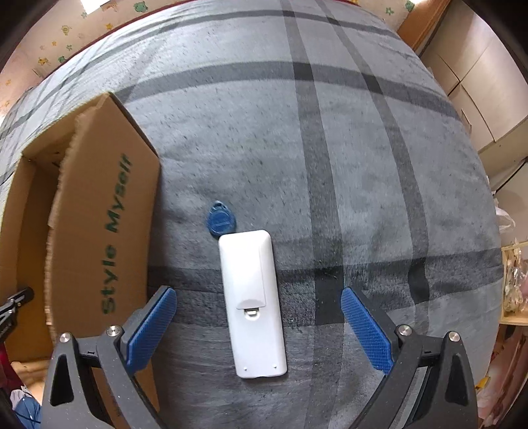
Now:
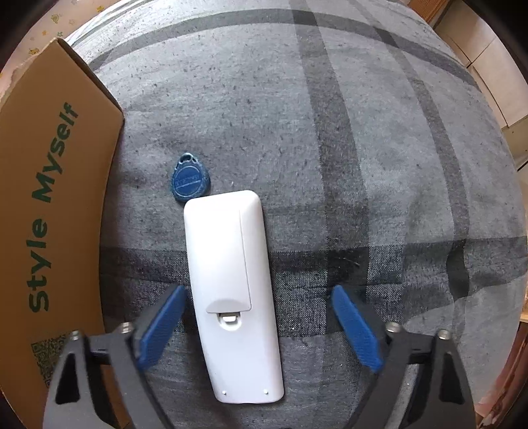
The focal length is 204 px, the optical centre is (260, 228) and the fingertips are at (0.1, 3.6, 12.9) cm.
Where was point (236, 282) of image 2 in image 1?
[256, 289]
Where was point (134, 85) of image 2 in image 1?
[165, 133]
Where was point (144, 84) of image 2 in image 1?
[174, 134]
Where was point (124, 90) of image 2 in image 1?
[156, 136]
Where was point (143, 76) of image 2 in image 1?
[171, 125]
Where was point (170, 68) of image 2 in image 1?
[195, 121]
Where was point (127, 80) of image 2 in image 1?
[157, 126]
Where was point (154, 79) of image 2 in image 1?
[183, 130]
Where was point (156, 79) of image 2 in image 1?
[184, 131]
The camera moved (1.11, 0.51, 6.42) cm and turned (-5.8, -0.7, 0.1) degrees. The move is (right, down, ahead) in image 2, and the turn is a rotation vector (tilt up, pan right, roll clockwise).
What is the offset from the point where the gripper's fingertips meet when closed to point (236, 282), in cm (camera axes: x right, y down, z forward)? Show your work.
Match in image 1: (256, 289)
Lens distortion: small
With the camera's turn undone = (256, 289) rotated by (5.8, 0.7, -0.1) degrees = (259, 267)
Disparity in x = 259 - 236 = 23 px
Pixels from centre = 259 - 260 = -1 px
Depth = (focal length × move right - pixels from centre × move ahead) / disparity = (204 × 1.11 - (-1) × 6.42) / 23 = (226.44 - (-6.42)) / 23 = 232.86 / 23 = 10.1 cm
Right of the camera = (x - centre x) × depth / focal length = (236 - 260) × 10.1 / 204 = -1.2 cm
Down from the camera = (y - centre y) × depth / focal length = (282 - 228) × 10.1 / 204 = 2.7 cm
Offset = (right, down, depth) - fingertips = (-1.2, 2.7, 10.1) - (0.1, 3.6, 12.9) = (-1.3, -0.9, -2.8) cm
Between the fingers? maybe
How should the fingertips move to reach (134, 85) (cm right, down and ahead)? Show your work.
Match in image 1: (165, 133)
Lens distortion: too large to triangulate
Depth by eye ≈ 13.5 cm
Right of the camera ≈ -12.5 cm
Down from the camera ≈ -14.2 cm
Offset = (right, down, depth) - fingertips = (-12.5, -14.2, 13.5) - (0.1, 3.6, 12.9) = (-12.6, -17.8, 0.6) cm
Between the fingers? no
